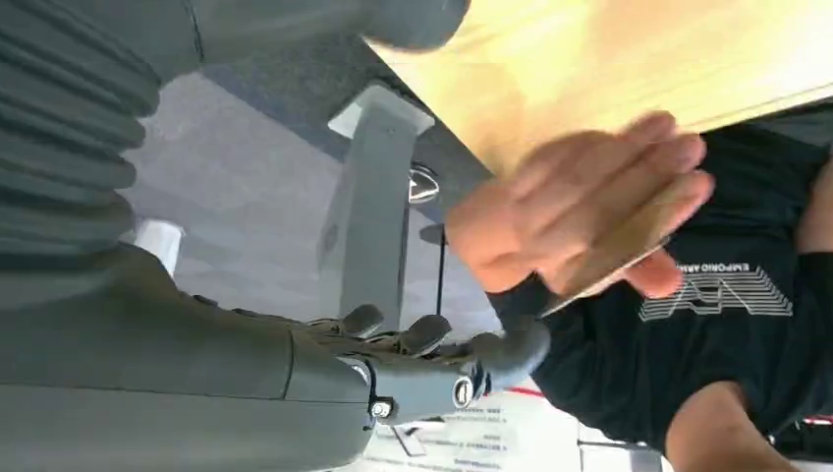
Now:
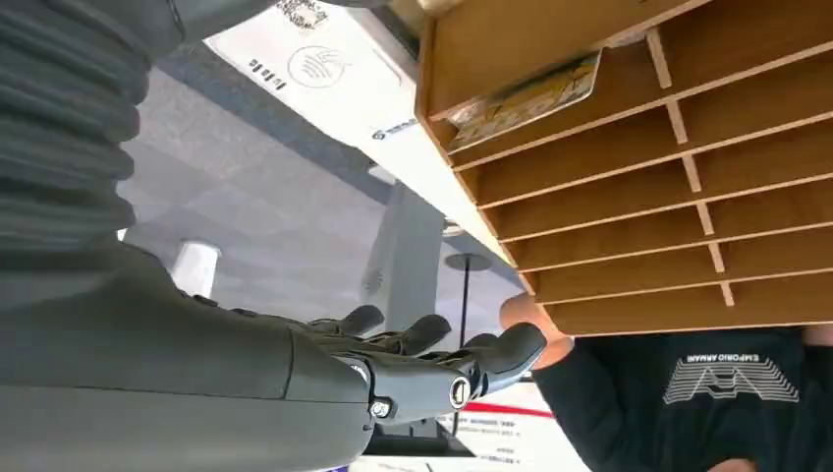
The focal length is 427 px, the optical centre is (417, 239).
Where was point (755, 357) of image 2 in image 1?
[745, 266]
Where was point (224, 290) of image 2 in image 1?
[193, 277]
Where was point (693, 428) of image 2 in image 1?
[673, 348]
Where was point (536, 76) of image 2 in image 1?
out of view
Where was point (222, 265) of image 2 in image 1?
[185, 246]
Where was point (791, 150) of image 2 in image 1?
out of view
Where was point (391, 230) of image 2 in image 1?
[349, 182]
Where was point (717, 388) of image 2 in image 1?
[700, 303]
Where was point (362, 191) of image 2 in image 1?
[324, 152]
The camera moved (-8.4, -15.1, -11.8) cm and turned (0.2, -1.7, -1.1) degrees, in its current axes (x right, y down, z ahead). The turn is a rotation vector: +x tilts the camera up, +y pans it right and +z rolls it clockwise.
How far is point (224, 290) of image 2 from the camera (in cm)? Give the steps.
Match in image 1: (193, 277)
Lens distortion: small
With the camera's turn undone = (193, 277) rotated by (-0.2, 1.7, 1.1) degrees = (208, 274)
Parallax in x = 208 - 224 = -16 px
Pixels from centre = 208 - 417 = -209 px
Depth = (focal length · move right - pixels from centre · move ahead) / parallax = (427 · (-8.4) - (-209) · (-11.8)) / (-16) = (-3586.8 - 2466.2) / (-16) = -6053 / (-16) = 378.3 cm
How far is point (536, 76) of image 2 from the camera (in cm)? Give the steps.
Match in image 1: out of view, so can't triangulate
Depth ≈ 17.6 cm
